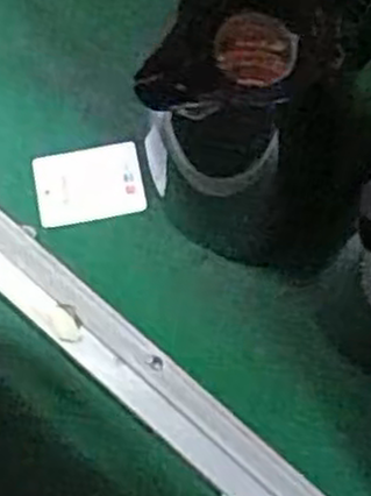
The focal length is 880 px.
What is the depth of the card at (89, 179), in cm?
57.8
